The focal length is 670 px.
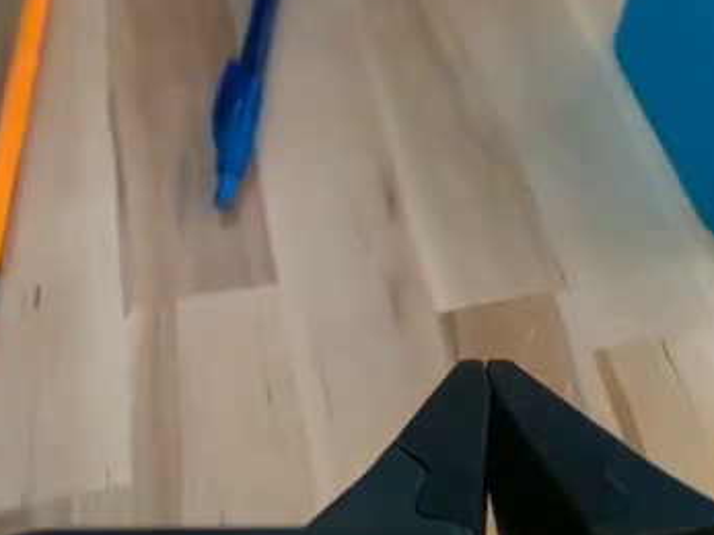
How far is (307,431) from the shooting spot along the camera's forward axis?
182 mm

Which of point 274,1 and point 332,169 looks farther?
point 274,1

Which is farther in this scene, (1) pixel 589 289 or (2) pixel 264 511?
(1) pixel 589 289

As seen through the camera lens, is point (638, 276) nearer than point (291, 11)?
Yes

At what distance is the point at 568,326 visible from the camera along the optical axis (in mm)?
201

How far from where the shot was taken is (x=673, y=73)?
0.218 meters

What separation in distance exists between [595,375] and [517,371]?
10.5 centimetres

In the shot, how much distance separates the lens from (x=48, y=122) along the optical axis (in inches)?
8.81

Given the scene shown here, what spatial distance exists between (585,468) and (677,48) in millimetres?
193

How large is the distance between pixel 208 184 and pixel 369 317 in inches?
2.65

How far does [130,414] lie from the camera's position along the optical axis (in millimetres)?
182

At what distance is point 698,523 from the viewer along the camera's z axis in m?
0.055

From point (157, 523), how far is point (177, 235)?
0.270ft

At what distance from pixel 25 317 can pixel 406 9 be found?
0.172 m

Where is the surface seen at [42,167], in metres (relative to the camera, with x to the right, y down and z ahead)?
(-0.096, -0.031, 0.215)

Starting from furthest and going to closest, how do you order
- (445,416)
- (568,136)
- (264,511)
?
1. (568,136)
2. (264,511)
3. (445,416)

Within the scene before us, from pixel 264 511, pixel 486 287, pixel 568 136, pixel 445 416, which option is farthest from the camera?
pixel 568 136

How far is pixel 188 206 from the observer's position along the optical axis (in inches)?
8.36

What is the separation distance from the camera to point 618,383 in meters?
0.192

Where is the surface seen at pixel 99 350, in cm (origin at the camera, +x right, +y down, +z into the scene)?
(-6.9, 2.3, 18.9)

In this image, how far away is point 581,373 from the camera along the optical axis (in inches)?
7.62

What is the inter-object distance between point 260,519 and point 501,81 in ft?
0.562

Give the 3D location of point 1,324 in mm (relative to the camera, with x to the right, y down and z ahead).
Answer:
(-96, 15, 192)
